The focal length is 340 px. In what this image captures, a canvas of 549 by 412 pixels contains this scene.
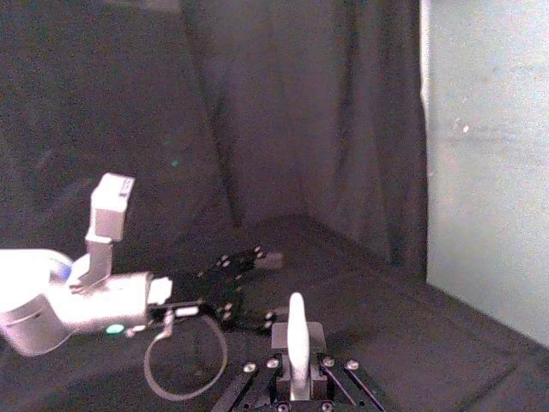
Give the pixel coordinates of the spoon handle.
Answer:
(296, 336)

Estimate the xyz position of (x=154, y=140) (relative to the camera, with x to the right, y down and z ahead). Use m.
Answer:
(-0.259, -0.145, 0.733)

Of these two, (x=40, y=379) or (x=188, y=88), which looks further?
(x=188, y=88)

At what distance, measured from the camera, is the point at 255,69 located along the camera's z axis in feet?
2.448

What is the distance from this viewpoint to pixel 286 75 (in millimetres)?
760

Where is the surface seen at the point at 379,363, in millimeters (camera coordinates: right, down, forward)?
(124, 184, 395)

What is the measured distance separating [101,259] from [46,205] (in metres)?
0.516

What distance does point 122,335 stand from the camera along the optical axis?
50.7 centimetres

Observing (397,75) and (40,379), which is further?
(397,75)

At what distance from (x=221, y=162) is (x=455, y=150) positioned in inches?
20.98

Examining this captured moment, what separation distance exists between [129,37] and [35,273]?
20.45 inches

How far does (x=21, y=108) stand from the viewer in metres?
0.636

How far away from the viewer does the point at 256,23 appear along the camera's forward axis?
71.2 centimetres

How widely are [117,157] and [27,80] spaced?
0.206 meters

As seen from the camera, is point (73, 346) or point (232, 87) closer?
point (73, 346)

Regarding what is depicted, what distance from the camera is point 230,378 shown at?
40.3 cm

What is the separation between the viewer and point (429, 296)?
48.6cm

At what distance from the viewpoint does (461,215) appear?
2.566 ft
